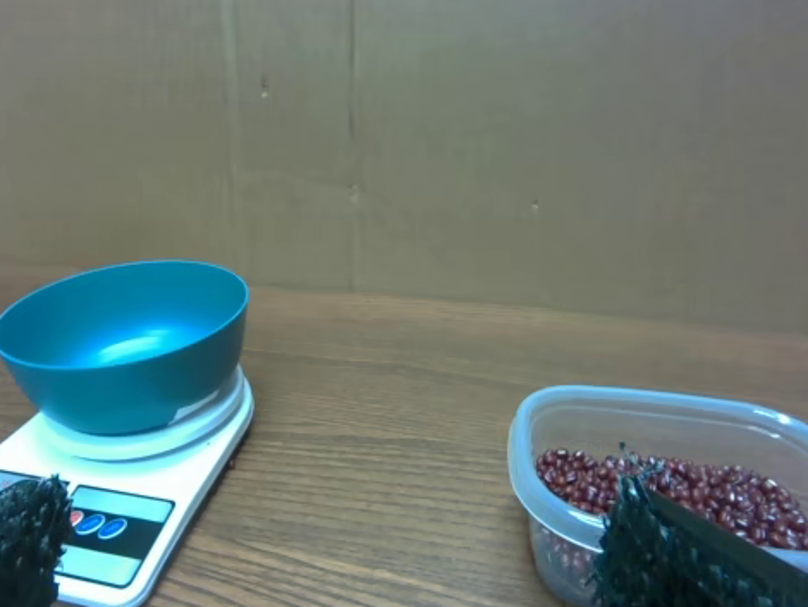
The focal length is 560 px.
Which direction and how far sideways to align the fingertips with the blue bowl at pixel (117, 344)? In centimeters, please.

Left 18.3 cm

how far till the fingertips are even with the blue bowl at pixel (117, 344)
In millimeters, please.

324 mm

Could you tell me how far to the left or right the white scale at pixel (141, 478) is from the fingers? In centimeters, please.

Left 12.4 cm

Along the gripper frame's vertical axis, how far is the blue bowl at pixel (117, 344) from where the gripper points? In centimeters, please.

Down 14.4 cm

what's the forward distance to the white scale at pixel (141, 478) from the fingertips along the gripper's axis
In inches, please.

7.6 in

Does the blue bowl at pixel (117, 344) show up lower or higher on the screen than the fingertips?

Higher

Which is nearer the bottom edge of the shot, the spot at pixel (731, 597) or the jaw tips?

The spot at pixel (731, 597)

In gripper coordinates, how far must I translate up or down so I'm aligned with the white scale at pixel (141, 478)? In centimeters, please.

Down 16.7 cm

